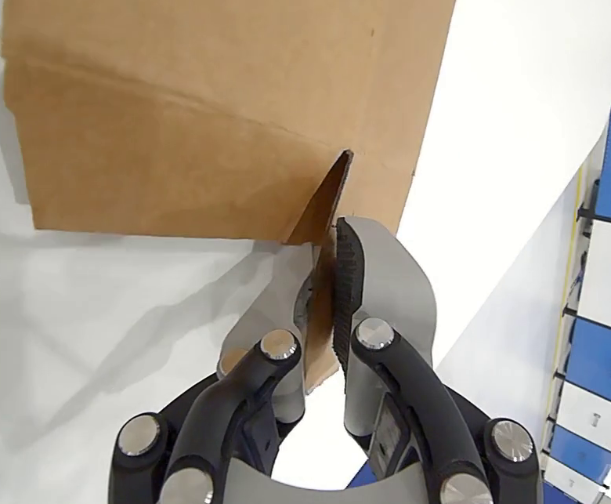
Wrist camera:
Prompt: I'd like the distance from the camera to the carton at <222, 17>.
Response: The camera is separated from the carton at <222, 17> by 0.11 m.

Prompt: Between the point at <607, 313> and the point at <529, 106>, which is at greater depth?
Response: Between the point at <607, 313> and the point at <529, 106>, the one lying at greater depth is the point at <607, 313>.

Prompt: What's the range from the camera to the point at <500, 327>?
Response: The point at <500, 327> lies at roughly 2.48 m from the camera.

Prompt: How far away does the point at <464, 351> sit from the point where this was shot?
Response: The z-distance from the camera to the point at <464, 351> is 2.16 m.

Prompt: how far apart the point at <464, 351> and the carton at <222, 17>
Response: Measured point to point, the point at <464, 351> and the carton at <222, 17> are 2.36 m apart.

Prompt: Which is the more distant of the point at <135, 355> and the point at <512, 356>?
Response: Out of the point at <135, 355> and the point at <512, 356>, the one further from the camera is the point at <512, 356>.

